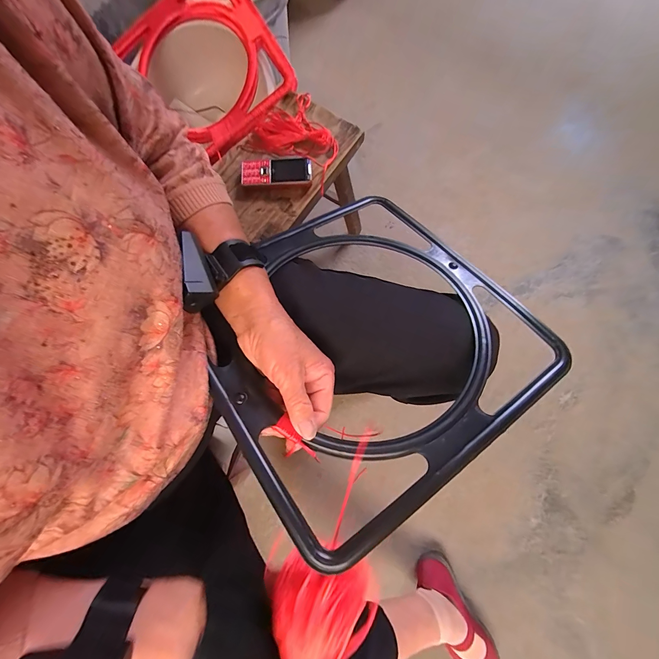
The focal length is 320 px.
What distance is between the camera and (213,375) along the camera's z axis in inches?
12.10

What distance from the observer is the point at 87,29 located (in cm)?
22.2

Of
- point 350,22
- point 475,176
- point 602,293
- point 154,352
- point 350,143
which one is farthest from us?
point 350,22

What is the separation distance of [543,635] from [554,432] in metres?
0.43

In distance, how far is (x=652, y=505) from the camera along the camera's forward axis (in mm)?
743

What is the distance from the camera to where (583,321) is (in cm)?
85.9

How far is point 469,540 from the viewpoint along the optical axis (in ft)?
2.40

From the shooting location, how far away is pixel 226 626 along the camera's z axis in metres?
0.28

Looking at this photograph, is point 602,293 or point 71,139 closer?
point 71,139

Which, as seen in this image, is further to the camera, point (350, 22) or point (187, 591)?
point (350, 22)

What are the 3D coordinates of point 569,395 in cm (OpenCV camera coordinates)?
(60.5, 16.6, 81.6)

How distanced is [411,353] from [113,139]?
0.31m

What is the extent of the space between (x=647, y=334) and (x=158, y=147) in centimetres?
115.7

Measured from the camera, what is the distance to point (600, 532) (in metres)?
0.73

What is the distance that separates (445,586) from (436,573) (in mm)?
26

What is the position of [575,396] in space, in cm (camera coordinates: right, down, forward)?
(62.1, 17.0, 81.4)

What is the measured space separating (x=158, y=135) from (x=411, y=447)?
367 mm

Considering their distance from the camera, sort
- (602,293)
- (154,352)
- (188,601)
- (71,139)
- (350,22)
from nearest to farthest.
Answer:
1. (71,139)
2. (154,352)
3. (188,601)
4. (602,293)
5. (350,22)

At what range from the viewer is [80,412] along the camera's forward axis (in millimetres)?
204

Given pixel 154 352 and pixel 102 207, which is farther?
pixel 154 352

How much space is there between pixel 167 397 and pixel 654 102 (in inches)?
73.65

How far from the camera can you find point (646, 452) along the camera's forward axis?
30.42 inches

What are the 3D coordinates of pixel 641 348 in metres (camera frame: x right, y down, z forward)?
(0.812, 0.050, 0.840)
